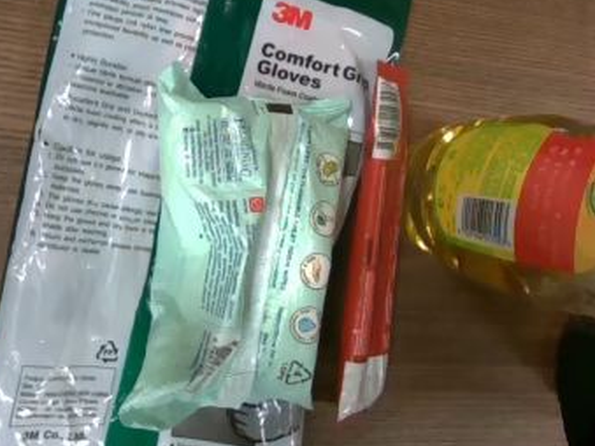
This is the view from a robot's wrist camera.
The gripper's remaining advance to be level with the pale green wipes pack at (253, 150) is 104 mm.
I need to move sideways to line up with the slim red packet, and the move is 45 mm right.
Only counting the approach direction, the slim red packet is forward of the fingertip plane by 114 mm.
